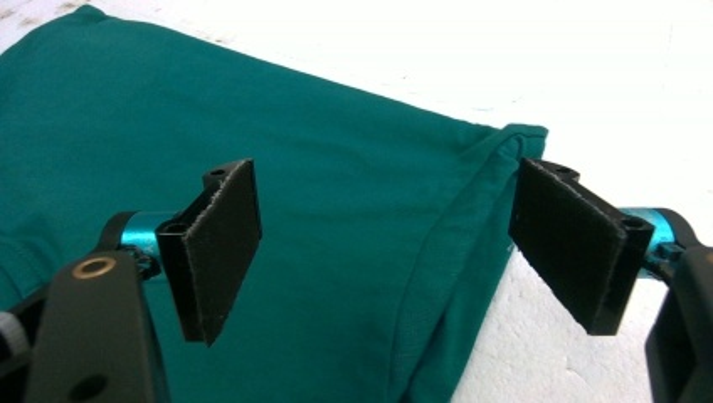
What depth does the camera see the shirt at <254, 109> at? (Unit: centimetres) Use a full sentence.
Relative to the camera, the shirt at <254, 109> sits at a depth of 22.6 cm.

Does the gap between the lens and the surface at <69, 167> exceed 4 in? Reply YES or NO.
YES

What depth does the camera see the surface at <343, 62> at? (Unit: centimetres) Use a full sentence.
The distance between the lens and the surface at <343, 62> is 26.1 cm.

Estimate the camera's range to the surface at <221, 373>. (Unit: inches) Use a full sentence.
The surface at <221, 373> appears at a camera distance of 5.5 in.

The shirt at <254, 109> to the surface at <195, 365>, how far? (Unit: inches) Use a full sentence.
The segment joining the shirt at <254, 109> and the surface at <195, 365> has a length of 5.8 in.

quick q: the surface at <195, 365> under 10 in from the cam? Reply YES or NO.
YES

